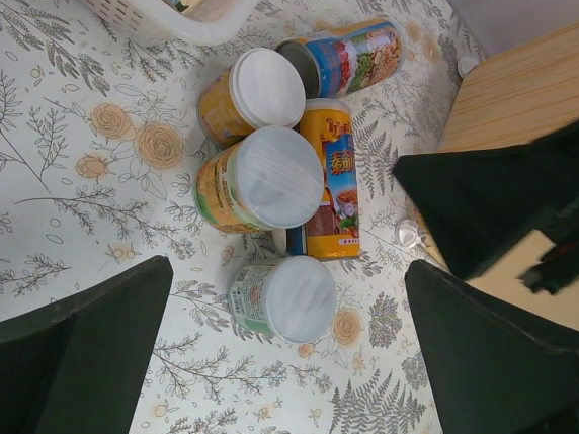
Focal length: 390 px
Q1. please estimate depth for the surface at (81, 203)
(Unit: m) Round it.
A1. Roughly 0.28 m.

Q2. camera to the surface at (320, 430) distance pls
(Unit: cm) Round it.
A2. Roughly 38 cm.

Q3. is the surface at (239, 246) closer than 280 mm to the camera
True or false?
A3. False.

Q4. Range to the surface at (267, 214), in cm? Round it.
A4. Roughly 28 cm.

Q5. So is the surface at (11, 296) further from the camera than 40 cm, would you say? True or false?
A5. False.

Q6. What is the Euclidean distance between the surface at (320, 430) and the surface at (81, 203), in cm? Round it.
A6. Roughly 30 cm.

